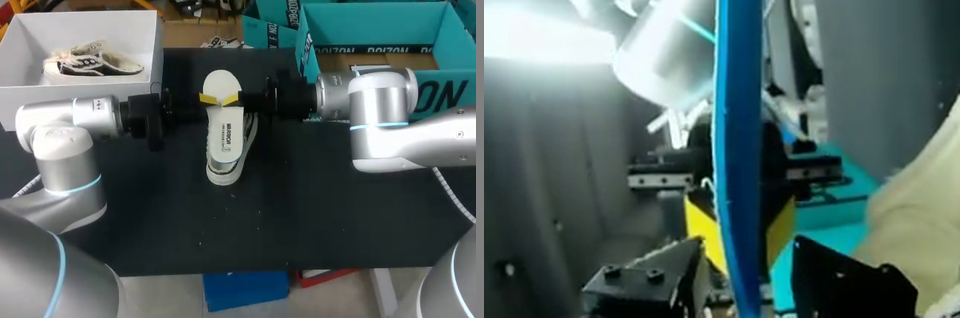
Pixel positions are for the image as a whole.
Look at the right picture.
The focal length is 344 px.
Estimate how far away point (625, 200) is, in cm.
479.6
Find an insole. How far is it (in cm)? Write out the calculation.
Pixel: (739, 46)
Edge pixels: (712, 142), (761, 141)
Size in pixels = sqrt((761 - 712)^2 + (142 - 141)^2) = 49 px
Actual size: about 1.2 cm
Depth = focal length * actual size / size in pixels = 344 * 1.2 / 49 = 8.4 cm
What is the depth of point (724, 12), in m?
0.079
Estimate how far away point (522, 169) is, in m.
2.640
